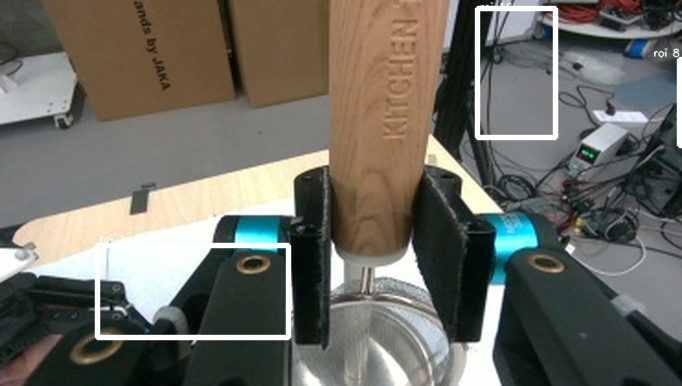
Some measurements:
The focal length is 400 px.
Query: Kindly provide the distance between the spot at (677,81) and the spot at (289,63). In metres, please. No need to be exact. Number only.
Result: 2.0
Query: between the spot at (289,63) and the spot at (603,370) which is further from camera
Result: spot at (289,63)
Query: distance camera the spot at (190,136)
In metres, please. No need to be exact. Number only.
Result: 1.7
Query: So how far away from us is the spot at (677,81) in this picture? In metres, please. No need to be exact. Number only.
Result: 2.1
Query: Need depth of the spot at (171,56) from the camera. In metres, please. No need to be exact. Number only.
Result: 1.7
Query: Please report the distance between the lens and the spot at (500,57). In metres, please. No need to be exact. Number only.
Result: 2.3
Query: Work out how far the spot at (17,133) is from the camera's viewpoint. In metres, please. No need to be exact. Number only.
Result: 1.7
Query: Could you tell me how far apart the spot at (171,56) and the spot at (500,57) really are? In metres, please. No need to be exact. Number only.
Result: 1.7
